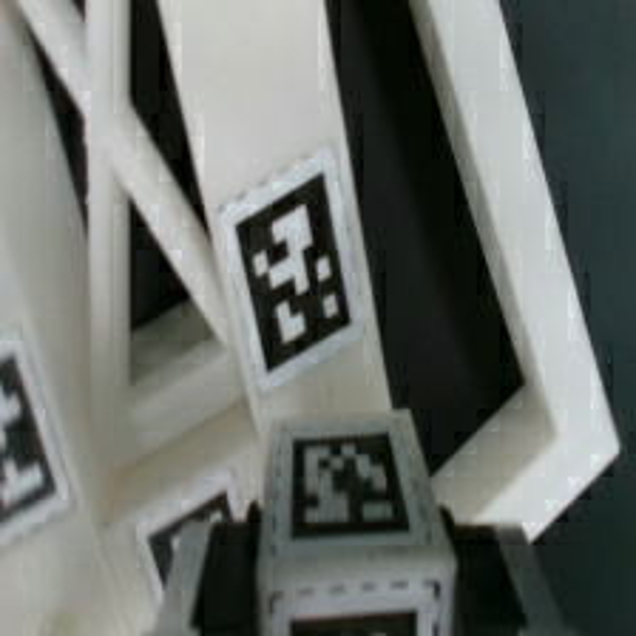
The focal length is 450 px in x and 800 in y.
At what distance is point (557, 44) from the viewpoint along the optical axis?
0.624 feet

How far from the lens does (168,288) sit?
0.198 metres

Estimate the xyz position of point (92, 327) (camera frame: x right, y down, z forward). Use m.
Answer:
(-0.054, 0.002, 0.105)

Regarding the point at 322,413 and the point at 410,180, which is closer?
the point at 322,413

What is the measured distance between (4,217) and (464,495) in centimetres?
18.0

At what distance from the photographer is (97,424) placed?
0.356 feet

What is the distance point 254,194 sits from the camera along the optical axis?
0.093 meters

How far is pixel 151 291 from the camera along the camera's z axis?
198 millimetres

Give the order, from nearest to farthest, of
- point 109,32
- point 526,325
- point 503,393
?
point 109,32
point 526,325
point 503,393

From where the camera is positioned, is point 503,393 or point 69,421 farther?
point 503,393

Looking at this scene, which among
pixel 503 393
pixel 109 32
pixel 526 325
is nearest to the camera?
pixel 109 32

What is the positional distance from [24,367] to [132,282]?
0.337ft

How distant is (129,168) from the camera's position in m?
0.099

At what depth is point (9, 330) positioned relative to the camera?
0.096 meters

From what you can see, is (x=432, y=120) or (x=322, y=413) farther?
(x=432, y=120)

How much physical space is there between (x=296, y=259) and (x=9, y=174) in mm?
62

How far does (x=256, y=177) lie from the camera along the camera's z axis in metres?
0.092

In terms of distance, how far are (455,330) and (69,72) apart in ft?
0.542

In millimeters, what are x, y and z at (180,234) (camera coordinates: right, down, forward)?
(-32, -10, 103)

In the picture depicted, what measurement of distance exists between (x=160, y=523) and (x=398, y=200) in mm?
129

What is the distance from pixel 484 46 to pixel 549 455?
0.326ft

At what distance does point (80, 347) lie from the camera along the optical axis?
11.0 centimetres

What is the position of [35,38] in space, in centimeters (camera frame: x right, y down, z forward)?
(-7.2, -3.9, 11.3)
